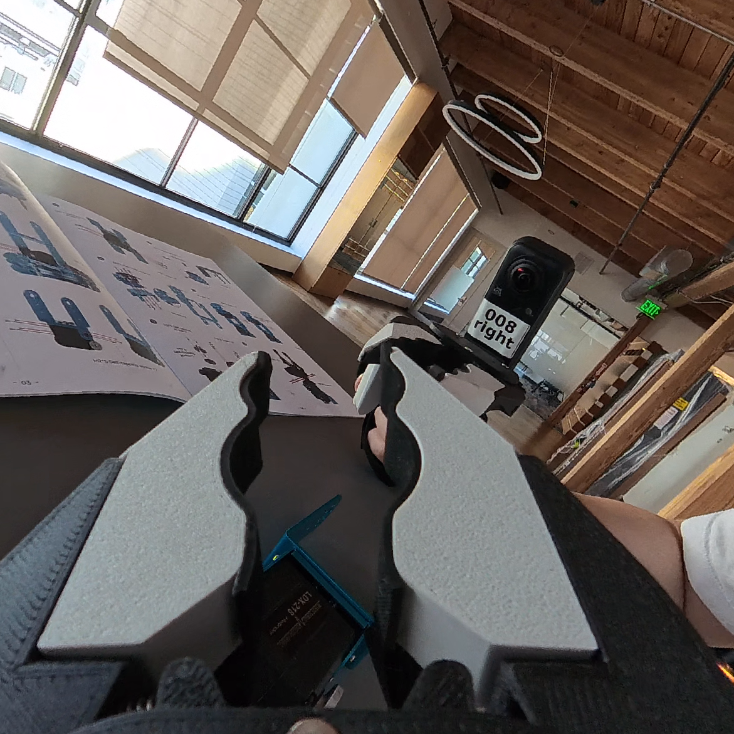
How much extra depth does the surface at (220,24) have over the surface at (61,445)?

roughly 3662 mm

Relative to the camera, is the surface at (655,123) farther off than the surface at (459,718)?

yes

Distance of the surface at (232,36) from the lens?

roughly 4002 mm

